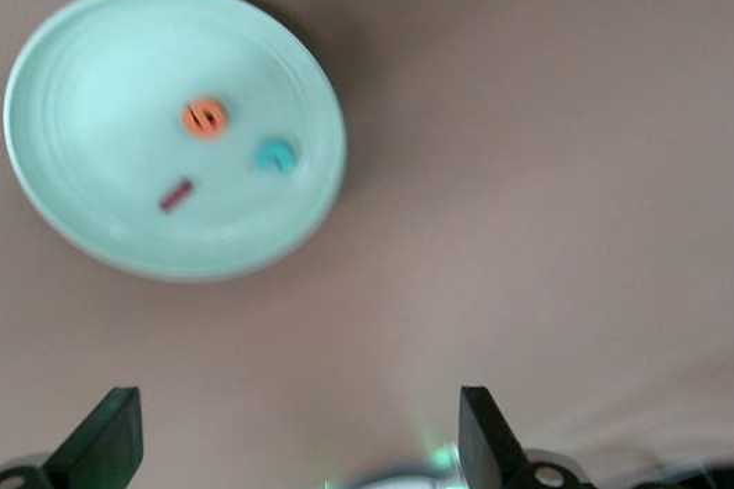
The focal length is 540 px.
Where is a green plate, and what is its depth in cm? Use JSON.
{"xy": [163, 202], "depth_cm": 36.3}
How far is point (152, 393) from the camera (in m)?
0.472
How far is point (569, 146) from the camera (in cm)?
39.1
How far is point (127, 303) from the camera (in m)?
0.415
